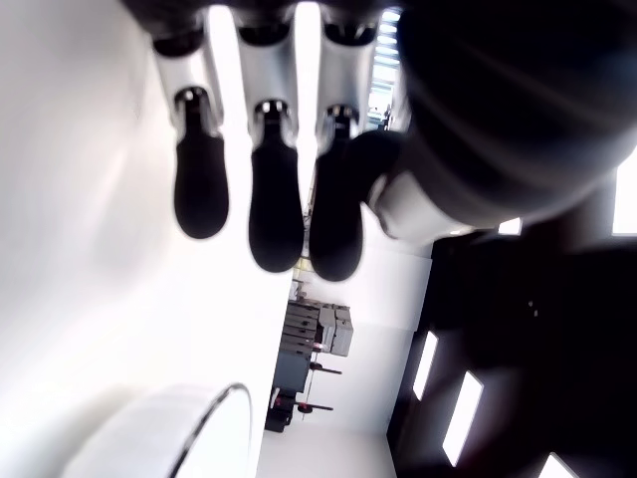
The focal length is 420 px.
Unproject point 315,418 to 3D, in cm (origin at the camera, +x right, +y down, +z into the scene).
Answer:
(-1.2, 151.7, 332.2)

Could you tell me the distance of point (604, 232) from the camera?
165.6 cm

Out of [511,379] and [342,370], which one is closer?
[511,379]

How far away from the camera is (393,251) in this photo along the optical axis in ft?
10.439

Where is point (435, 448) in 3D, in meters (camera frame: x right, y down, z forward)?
(0.875, 1.526, 2.662)

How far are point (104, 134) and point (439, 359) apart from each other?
3.218 m

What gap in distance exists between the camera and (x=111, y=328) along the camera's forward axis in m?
0.084

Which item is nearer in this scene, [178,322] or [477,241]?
[178,322]

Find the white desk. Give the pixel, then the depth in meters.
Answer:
[91,300], 0.073 meters

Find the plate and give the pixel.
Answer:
(190, 429)

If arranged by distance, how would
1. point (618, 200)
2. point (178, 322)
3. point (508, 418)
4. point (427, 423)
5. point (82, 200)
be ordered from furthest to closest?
point (427, 423) > point (508, 418) > point (618, 200) > point (178, 322) > point (82, 200)

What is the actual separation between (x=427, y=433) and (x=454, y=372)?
0.546 metres

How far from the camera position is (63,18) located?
0.045 m

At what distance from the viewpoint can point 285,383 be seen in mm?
2519

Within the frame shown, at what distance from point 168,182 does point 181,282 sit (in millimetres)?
39

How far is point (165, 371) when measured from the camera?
0.125m

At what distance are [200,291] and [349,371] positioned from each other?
3314 mm

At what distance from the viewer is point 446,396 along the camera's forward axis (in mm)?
2776

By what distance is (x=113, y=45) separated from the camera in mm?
62
